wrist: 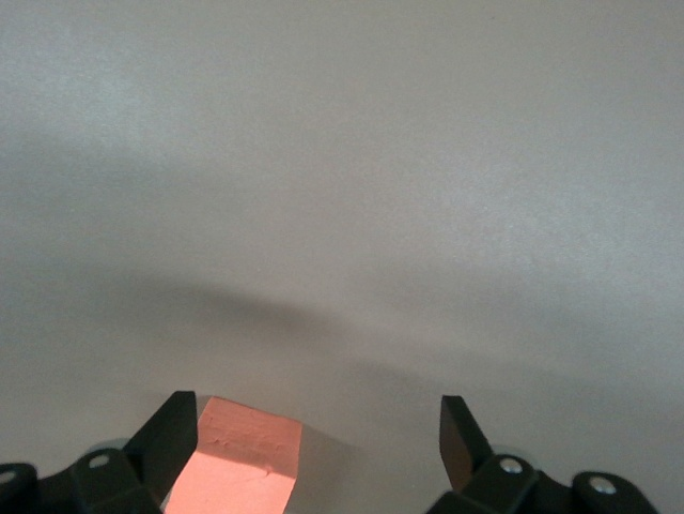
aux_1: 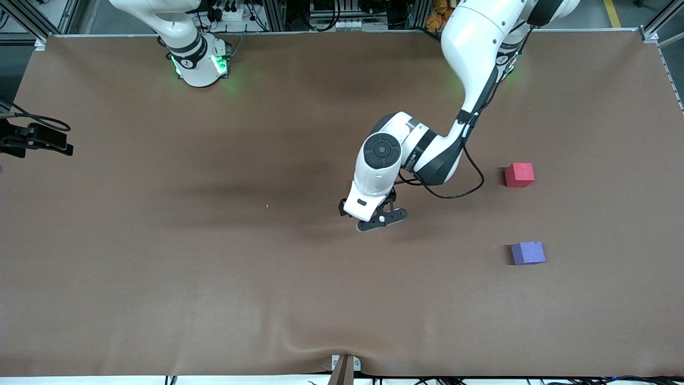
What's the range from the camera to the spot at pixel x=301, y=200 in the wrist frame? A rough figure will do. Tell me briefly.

Estimated at 10 in.

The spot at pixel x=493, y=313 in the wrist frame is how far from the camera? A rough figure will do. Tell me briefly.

Depth: 10 in.

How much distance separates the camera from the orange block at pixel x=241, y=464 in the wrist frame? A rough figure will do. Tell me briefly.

The camera is 9 in from the orange block at pixel x=241, y=464 in the wrist frame.

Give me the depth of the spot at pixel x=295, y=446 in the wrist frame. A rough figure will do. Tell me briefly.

The camera is 10 in from the spot at pixel x=295, y=446 in the wrist frame.

